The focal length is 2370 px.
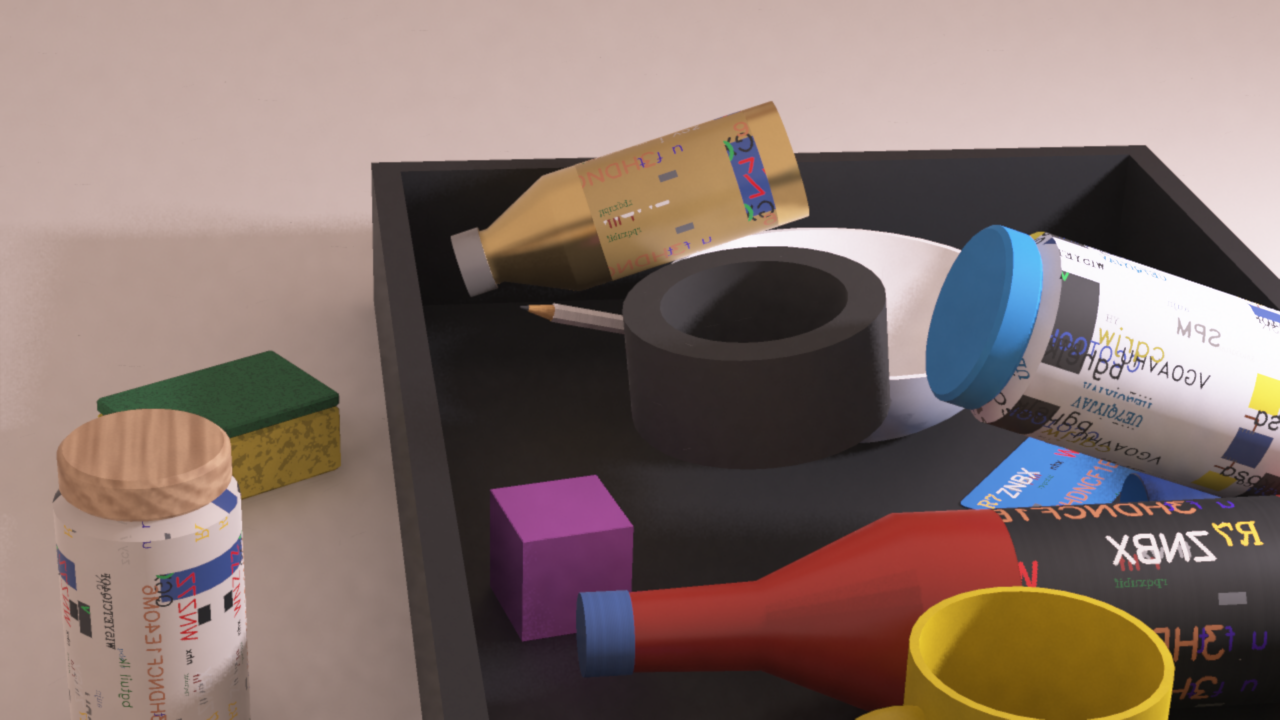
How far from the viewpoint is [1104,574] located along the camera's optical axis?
0.832 m

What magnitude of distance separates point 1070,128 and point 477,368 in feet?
1.694

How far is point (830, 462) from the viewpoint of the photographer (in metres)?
1.051

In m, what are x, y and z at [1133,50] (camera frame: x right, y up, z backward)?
(0.340, 0.213, -1.636)

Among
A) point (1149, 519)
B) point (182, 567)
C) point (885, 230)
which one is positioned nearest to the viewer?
point (182, 567)

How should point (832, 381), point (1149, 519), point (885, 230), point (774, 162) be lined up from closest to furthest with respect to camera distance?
point (1149, 519)
point (832, 381)
point (774, 162)
point (885, 230)

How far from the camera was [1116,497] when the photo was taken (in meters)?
1.029

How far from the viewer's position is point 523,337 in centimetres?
116.3

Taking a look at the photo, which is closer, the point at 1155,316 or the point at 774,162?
the point at 1155,316

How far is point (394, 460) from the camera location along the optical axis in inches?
40.27

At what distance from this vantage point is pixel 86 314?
1.180 metres

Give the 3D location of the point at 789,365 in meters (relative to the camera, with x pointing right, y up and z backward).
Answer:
(0.057, -0.002, -0.912)

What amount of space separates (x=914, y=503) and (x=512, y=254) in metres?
0.223

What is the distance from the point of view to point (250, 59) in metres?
1.559

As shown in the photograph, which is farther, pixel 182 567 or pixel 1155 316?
pixel 1155 316

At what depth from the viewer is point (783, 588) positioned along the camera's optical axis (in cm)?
83.8

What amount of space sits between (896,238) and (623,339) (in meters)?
0.142

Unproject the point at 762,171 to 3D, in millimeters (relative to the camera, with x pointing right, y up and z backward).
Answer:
(56, 86, -1085)

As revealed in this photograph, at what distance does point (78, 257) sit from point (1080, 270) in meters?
0.596

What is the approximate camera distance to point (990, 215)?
1220 mm

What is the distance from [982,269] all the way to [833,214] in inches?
13.17

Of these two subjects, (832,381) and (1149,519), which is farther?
(832,381)

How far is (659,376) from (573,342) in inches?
9.11
